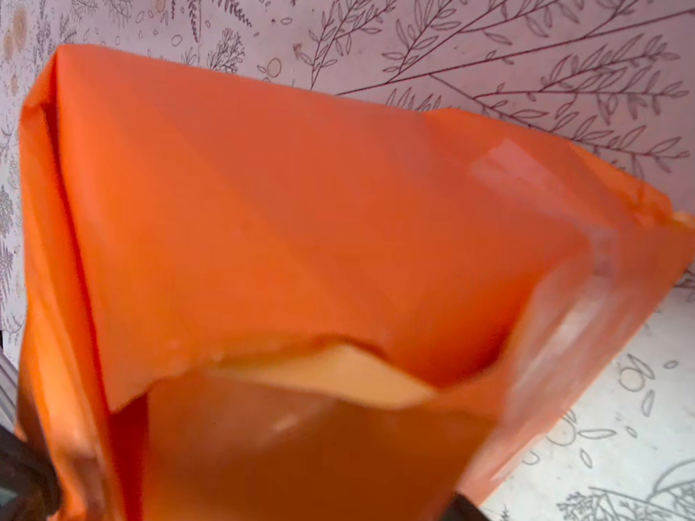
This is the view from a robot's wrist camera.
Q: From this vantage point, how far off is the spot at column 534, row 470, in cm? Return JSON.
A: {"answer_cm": 17.5}
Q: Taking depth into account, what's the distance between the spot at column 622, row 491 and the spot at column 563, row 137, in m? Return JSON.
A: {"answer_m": 0.097}
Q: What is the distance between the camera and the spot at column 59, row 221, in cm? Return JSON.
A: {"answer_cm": 7.6}
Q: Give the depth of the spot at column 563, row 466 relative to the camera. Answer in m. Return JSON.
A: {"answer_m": 0.169}
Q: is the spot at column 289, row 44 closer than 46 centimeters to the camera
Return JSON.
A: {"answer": true}
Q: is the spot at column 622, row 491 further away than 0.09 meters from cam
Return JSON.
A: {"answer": true}
